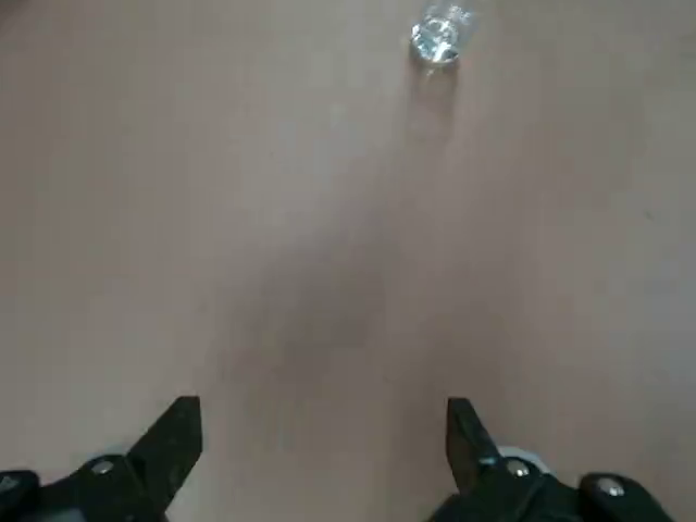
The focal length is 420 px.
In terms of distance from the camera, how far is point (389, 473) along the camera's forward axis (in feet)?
1.154

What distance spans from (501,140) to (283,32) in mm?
265

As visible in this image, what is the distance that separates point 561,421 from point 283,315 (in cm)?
27.7

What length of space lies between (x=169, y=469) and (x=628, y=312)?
18.69 inches

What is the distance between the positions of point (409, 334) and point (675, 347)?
298 mm

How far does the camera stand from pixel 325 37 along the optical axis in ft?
1.494

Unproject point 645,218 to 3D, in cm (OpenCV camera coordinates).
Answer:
(34.2, -5.7, 48.4)

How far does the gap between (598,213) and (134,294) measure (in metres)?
0.487

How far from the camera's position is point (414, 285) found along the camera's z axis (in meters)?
0.402

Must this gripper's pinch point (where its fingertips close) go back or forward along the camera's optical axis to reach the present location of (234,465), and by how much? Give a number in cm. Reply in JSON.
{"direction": "forward", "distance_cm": 18.1}

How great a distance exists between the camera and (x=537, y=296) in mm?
426

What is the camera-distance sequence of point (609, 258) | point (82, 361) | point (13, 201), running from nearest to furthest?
point (82, 361), point (13, 201), point (609, 258)

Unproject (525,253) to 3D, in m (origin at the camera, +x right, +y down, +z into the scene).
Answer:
(0.183, -0.014, 0.437)

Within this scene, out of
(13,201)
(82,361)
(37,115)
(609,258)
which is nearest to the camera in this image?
(82,361)

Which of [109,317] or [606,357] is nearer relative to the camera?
[109,317]

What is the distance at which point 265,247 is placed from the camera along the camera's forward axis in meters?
0.385

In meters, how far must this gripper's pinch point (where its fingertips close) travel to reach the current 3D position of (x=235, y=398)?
0.220

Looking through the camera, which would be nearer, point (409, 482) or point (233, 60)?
point (409, 482)

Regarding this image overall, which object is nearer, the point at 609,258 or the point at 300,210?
the point at 300,210

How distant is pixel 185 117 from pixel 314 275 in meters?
0.201

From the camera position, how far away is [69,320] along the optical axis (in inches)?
14.03

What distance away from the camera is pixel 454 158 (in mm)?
449

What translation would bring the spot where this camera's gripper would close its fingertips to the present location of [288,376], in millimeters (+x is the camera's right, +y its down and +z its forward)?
(-44, 43, 203)

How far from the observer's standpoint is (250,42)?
1.431ft

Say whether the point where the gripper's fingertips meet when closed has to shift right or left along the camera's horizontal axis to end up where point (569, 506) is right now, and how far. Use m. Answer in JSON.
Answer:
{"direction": "right", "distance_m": 0.056}

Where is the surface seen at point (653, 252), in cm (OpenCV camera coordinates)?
(34.3, -1.6, 47.3)

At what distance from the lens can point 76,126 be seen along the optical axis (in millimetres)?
401
